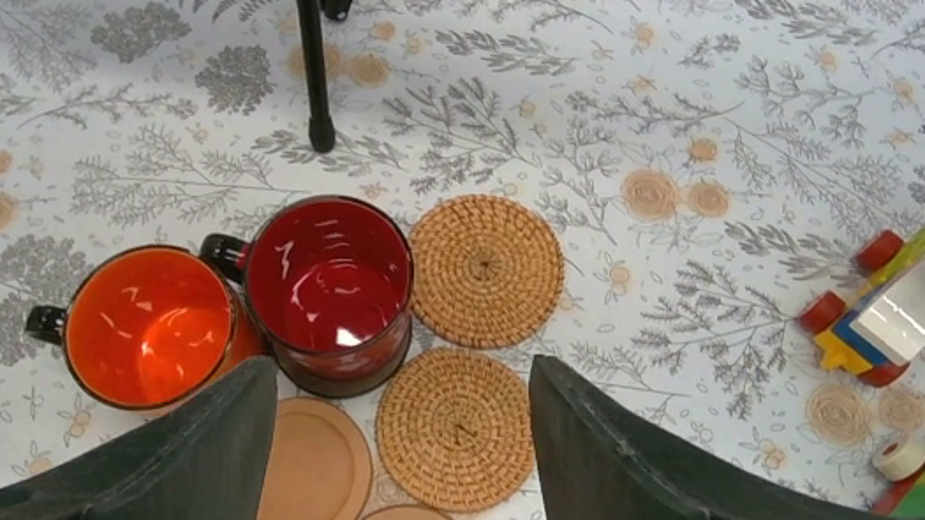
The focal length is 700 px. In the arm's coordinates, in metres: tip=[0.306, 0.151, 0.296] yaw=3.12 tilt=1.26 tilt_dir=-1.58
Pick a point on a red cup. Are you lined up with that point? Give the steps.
Red cup: pixel (326, 274)
Where the gripper would land if it went straight down: (412, 493)
Error right in the picture ≈ -0.054 m
Error up in the picture ≈ 0.131 m
Picture right, in the arm's axes = (cos(yaw), sin(yaw)) = (cos(3.12), sin(3.12)) = (-1.000, 0.022)
Picture up, in the arm's axes = (-sin(yaw), cos(yaw)) = (-0.022, -1.000)
Move = error right × picture right + error up × picture up = -0.054 × (-1.000, 0.022) + 0.131 × (-0.022, -1.000) = (0.051, -0.132) m
Target = tip + move = (0.306, 0.151) + (0.051, -0.132) = (0.357, 0.019) m
Distance to move = √(0.051² + (-0.132)²) = 0.142 m
Lined up (within 0.02 m)? 0.142 ≥ 0.02, so no
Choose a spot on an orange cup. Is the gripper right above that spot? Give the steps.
Orange cup: pixel (154, 323)
Where the gripper would land if it went straight down: (412, 493)
Error right in the picture ≈ -0.159 m
Error up in the picture ≈ 0.098 m
Picture right, in the arm's axes = (cos(yaw), sin(yaw)) = (cos(3.12), sin(3.12)) = (-1.000, 0.022)
Picture up, in the arm's axes = (-sin(yaw), cos(yaw)) = (-0.022, -1.000)
Move = error right × picture right + error up × picture up = -0.159 × (-1.000, 0.022) + 0.098 × (-0.022, -1.000) = (0.157, -0.101) m
Target = tip + move = (0.306, 0.151) + (0.157, -0.101) = (0.463, 0.050) m
Distance to move = √(0.157² + (-0.101)²) = 0.187 m
Lined up (within 0.02 m)? 0.187 ≥ 0.02, so no
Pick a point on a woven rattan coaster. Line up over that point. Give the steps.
Woven rattan coaster: pixel (487, 256)
Where the gripper would land if it went straight down: (412, 493)
Error right in the picture ≈ 0.049 m
Error up in the picture ≈ 0.150 m
Picture right, in the arm's axes = (cos(yaw), sin(yaw)) = (cos(3.12), sin(3.12)) = (-1.000, 0.022)
Picture up, in the arm's axes = (-sin(yaw), cos(yaw)) = (-0.022, -1.000)
Move = error right × picture right + error up × picture up = 0.049 × (-1.000, 0.022) + 0.150 × (-0.022, -1.000) = (-0.052, -0.149) m
Target = tip + move = (0.306, 0.151) + (-0.052, -0.149) = (0.254, 0.002) m
Distance to move = √((-0.052)² + (-0.149)²) = 0.158 m
Lined up before moving (within 0.02 m)? 0.158 ≥ 0.02, so no
